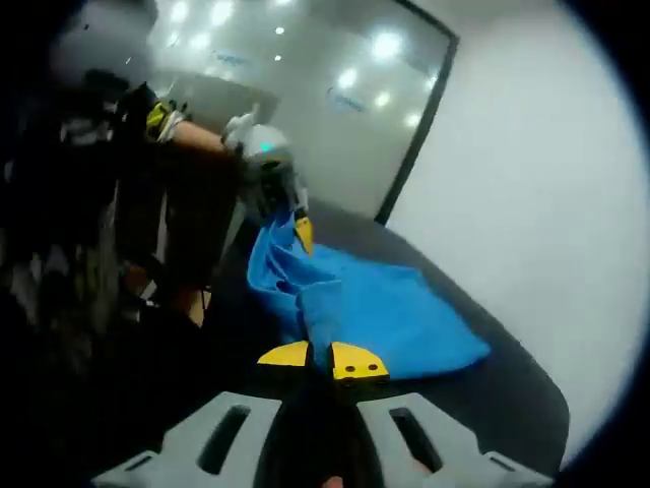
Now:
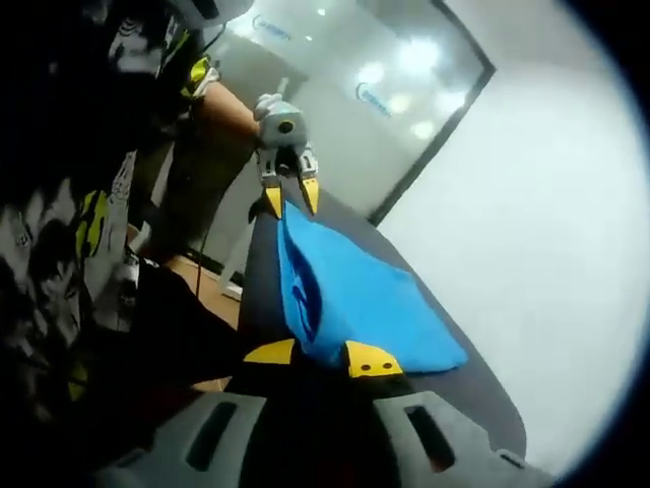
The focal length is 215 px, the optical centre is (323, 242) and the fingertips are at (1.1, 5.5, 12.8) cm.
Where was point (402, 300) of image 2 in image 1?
[408, 298]
